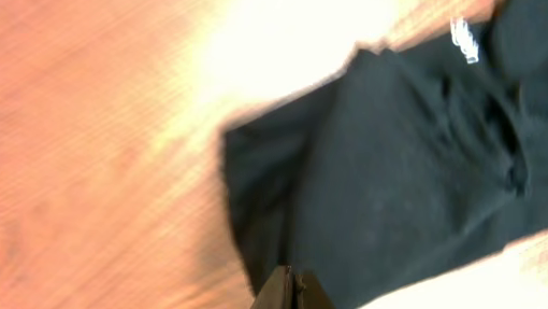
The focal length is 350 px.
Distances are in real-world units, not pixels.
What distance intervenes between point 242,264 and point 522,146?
240mm

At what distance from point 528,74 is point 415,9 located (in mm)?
103

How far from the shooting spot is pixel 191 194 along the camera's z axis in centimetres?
28.3

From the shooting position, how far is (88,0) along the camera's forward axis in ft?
0.92

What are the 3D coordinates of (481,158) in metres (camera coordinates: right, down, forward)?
(0.162, 0.003, 0.261)

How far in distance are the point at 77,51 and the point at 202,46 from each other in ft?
0.32

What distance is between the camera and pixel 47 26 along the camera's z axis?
283 mm

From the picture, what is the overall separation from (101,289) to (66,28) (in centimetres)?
20.9

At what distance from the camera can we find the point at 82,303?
29.2cm

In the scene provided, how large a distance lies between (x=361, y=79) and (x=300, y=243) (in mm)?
138

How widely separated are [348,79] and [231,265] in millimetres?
176

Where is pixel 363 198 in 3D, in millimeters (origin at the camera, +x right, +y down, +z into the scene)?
(71, 35, 272)

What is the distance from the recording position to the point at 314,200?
0.892ft

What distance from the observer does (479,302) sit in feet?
0.91

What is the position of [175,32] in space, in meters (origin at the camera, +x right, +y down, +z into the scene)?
(-0.076, -0.094, 0.278)

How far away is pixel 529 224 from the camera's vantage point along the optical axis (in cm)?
26.8

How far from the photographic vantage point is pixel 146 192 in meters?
0.28

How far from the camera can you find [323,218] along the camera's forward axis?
273 millimetres
